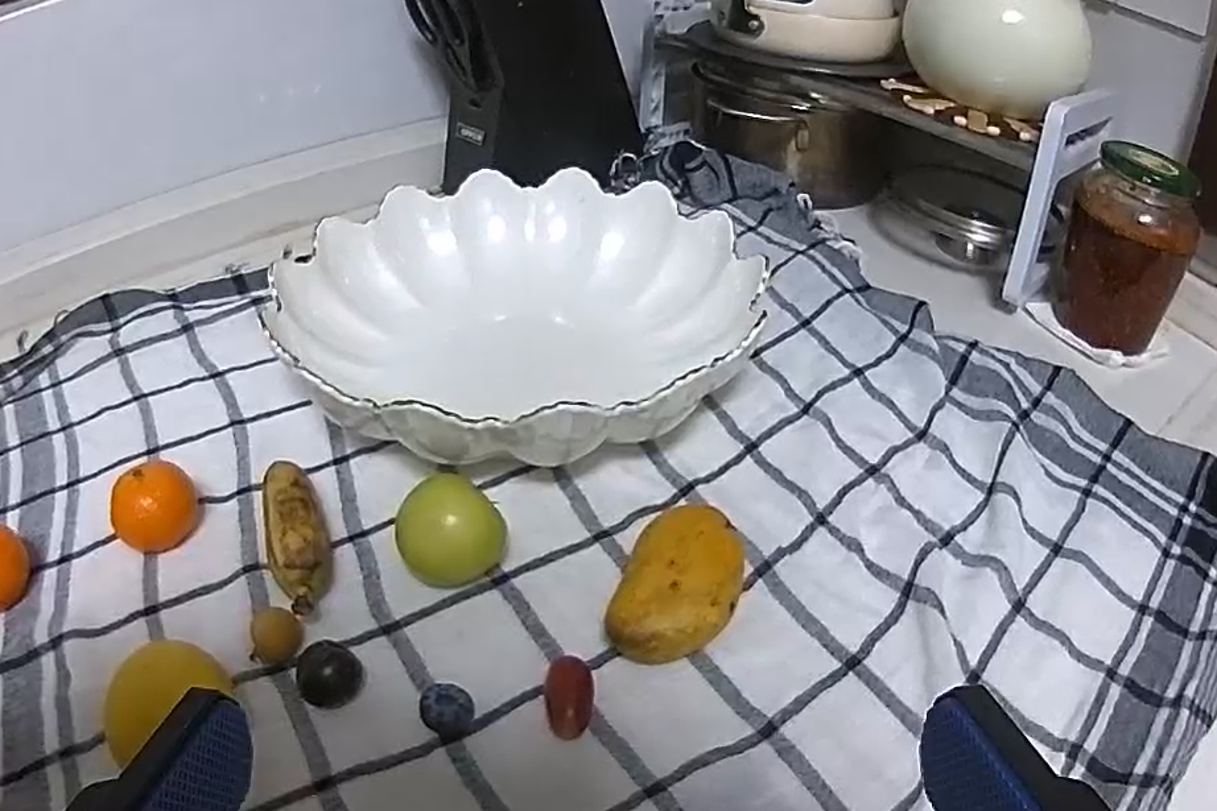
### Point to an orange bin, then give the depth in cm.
The camera can't see the orange bin from here.

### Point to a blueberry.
(445, 710)

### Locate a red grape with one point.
(570, 692)

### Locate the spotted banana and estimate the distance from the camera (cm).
(293, 532), 35cm

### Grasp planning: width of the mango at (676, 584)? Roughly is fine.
Best guess: 5cm.

